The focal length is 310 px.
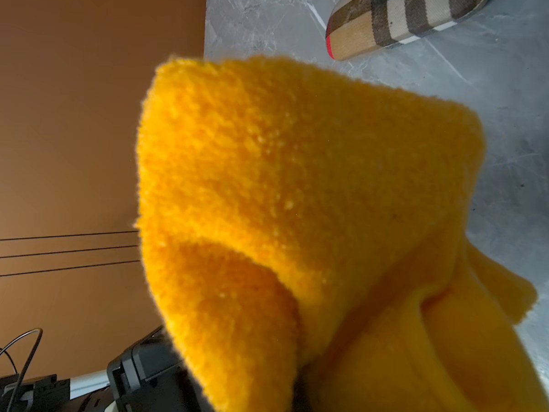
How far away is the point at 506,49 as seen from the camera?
8.77 inches

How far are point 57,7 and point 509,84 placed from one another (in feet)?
2.610

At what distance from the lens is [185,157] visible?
0.058 meters

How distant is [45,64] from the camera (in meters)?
0.615

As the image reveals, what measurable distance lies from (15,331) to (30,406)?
1.913 feet

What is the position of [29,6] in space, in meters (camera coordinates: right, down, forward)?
(-0.496, -0.376, 0.584)

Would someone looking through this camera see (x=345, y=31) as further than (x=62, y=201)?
No

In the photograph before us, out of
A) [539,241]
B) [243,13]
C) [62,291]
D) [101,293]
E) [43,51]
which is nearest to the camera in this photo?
[539,241]

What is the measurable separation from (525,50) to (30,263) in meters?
0.874

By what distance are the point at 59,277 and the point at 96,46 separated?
499mm

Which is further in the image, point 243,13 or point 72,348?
point 72,348

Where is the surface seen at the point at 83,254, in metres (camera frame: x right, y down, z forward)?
(-0.456, 0.106, 0.722)

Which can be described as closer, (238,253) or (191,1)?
(238,253)

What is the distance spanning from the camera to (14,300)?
0.666 meters

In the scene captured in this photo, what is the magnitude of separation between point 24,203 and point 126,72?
34.8 centimetres

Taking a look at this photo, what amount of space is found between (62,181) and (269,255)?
77.5cm

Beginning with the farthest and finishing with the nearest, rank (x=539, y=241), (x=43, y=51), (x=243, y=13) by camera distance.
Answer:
(x=43, y=51)
(x=243, y=13)
(x=539, y=241)

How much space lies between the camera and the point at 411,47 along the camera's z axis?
11.15 inches

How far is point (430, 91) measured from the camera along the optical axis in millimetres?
270

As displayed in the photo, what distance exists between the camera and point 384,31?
269 mm

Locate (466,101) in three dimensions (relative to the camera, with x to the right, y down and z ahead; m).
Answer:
(0.153, -0.078, 0.247)

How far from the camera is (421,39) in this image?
27.5cm

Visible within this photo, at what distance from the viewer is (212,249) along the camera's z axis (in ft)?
0.212
